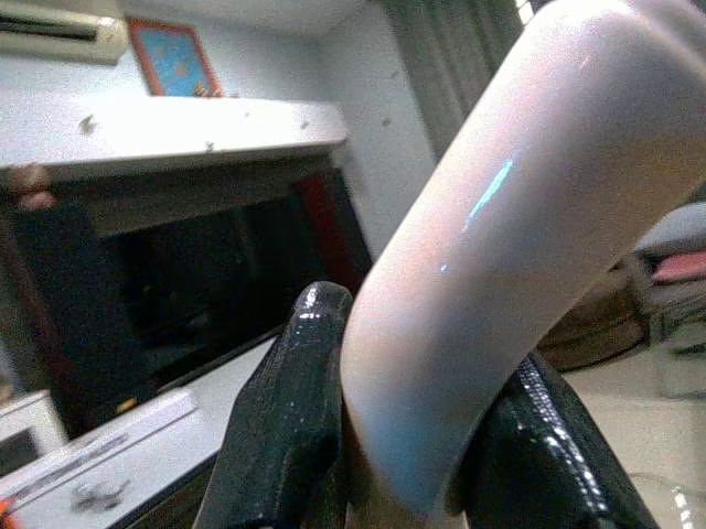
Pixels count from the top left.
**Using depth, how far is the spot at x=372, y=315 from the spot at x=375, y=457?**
0.020 m

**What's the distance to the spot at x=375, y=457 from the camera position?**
0.062 m

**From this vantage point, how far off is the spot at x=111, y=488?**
0.890 m

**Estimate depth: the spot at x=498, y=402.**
0.061 m

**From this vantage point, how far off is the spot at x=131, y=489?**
0.860 m

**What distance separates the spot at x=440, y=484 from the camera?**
0.062 m

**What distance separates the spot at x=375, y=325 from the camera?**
0.062 m

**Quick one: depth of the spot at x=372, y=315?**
0.063 m

